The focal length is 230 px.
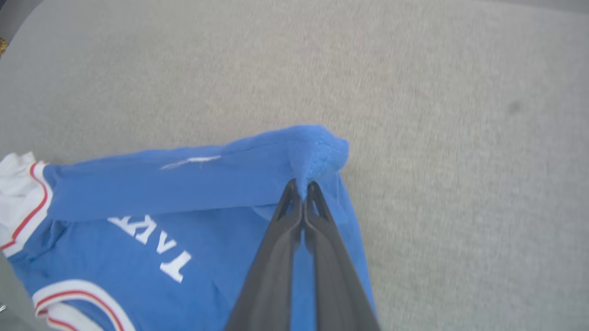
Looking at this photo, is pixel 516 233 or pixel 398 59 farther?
pixel 398 59

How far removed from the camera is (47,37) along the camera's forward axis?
342mm

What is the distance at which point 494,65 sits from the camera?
196 millimetres

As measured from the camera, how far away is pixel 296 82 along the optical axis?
224 mm

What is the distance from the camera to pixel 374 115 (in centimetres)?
19.9

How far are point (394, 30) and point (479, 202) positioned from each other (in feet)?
0.590

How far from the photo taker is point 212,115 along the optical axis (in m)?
0.230

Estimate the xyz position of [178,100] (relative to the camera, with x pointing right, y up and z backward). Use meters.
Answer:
(-0.125, 0.069, -0.243)

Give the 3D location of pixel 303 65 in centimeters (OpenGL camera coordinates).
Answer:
(0.9, 10.0, -22.9)

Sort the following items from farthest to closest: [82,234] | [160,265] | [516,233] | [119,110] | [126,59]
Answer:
[126,59], [119,110], [82,234], [160,265], [516,233]

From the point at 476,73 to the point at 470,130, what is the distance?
2.30 inches

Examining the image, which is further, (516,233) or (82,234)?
(82,234)

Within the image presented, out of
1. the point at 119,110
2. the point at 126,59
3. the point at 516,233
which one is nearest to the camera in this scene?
the point at 516,233

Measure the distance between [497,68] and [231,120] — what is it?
250mm

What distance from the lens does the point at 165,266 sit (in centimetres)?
19.5

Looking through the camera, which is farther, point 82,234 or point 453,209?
point 82,234

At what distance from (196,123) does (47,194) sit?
0.172m

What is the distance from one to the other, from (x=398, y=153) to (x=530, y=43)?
172mm

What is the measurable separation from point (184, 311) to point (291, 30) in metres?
0.291

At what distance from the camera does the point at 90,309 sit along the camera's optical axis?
0.203 m

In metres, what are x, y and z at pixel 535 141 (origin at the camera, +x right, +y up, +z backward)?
(0.192, 0.018, -0.171)

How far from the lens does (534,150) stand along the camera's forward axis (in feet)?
0.557

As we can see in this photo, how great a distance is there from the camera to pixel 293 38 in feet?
0.795
